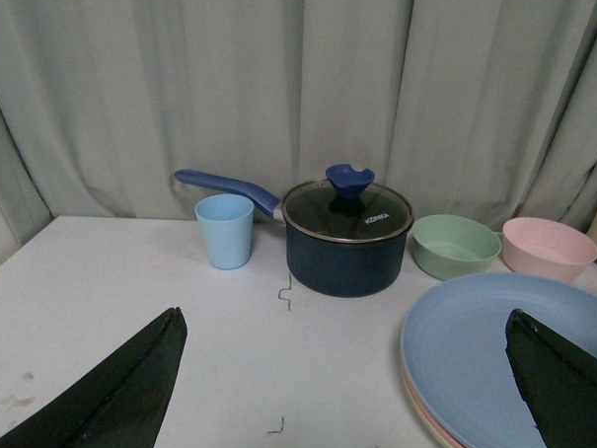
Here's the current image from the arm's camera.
Q: Tell me the distance between the spot at (118, 379) and the spot at (131, 273). (Unit: centimetres) Digits only.
A: 49.8
Q: how far away is the spot at (325, 292) from the spot at (161, 122)
(Unit: centimetres) Digits only.
A: 31.7
Q: distance camera the spot at (161, 122)
(Unit: centimetres) Digits only.
A: 53.7
Q: Estimate how far from the lens the spot at (186, 24) is. (Unit: centimetres) Digits only.
A: 46.2
Q: I need to know which is nearer the camera, the spot at (449, 432) or the spot at (325, 292).
A: spot at (449, 432)
Q: Which is the far one, the spot at (118, 379) or the spot at (513, 227)?
A: spot at (513, 227)
